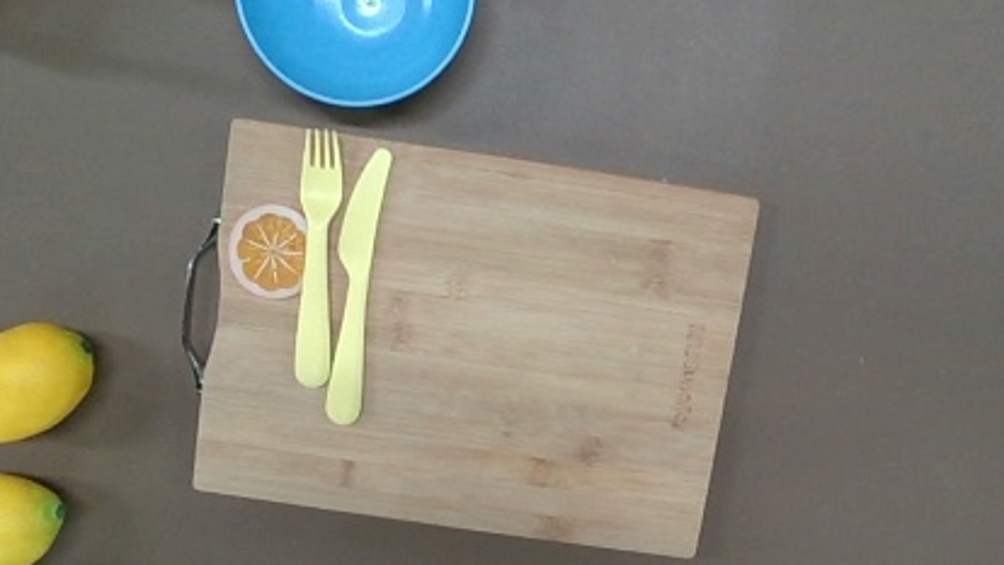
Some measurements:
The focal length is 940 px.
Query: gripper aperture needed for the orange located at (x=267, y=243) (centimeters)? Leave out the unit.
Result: 4.7
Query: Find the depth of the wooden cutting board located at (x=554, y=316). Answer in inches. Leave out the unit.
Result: 23.3
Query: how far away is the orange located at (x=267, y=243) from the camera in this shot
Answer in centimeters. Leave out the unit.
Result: 57.9
